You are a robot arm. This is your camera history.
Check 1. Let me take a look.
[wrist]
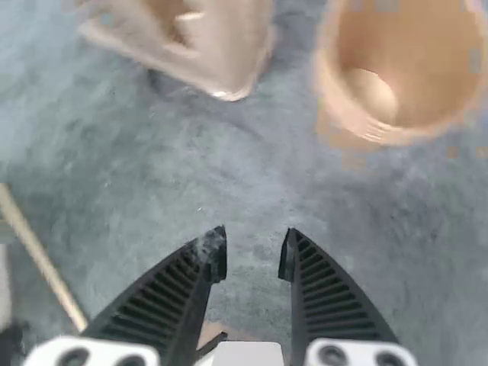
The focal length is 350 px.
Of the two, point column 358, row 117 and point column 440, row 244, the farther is point column 440, row 244.
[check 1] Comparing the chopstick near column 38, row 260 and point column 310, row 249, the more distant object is the chopstick near column 38, row 260.
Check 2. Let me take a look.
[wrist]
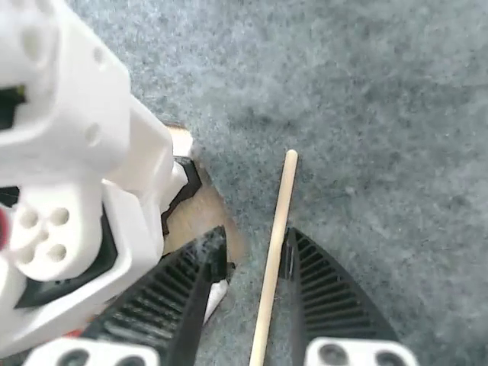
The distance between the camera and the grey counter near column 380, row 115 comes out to 163 millimeters.
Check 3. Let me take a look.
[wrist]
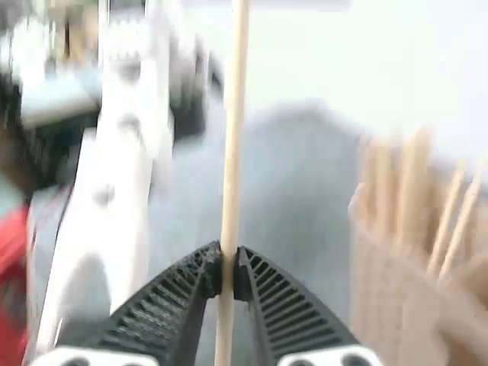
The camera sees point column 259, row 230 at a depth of 456 millimeters.
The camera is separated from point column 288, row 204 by 487 millimeters.
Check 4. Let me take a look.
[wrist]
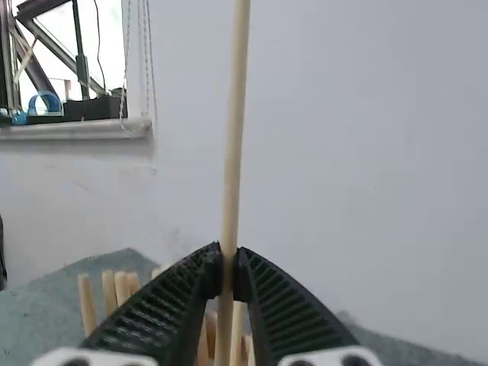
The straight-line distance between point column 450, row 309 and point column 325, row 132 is 239 millimeters.
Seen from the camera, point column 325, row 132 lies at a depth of 431 millimeters.
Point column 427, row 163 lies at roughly 372 millimeters from the camera.
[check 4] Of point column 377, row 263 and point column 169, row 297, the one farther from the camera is point column 377, row 263.
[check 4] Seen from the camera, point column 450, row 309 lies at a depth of 371 millimeters.
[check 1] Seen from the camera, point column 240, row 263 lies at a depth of 248 millimeters.
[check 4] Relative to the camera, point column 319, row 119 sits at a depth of 433 millimeters.
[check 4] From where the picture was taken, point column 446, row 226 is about 369 millimeters away.
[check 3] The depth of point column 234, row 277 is 126 millimeters.
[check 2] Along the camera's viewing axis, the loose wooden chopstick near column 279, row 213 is 159 millimeters out.
